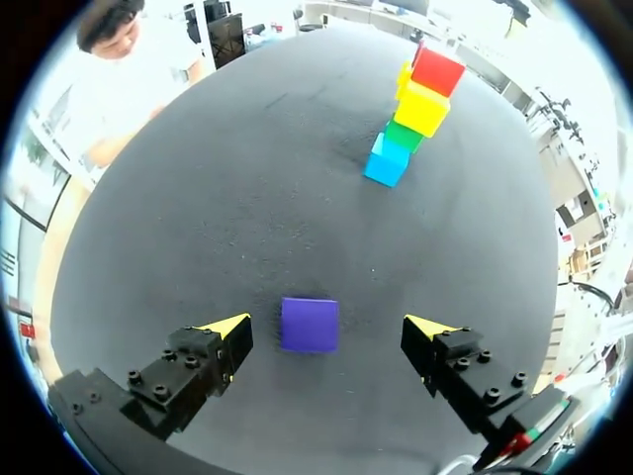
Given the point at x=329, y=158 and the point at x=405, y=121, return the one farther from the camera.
point at x=329, y=158
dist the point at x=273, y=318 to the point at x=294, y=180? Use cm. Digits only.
10.9
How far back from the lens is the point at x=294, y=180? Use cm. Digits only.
16.6
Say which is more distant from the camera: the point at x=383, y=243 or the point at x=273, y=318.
point at x=383, y=243
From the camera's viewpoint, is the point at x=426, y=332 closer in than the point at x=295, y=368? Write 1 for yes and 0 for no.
1
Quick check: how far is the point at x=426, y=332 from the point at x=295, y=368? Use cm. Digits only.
9.0
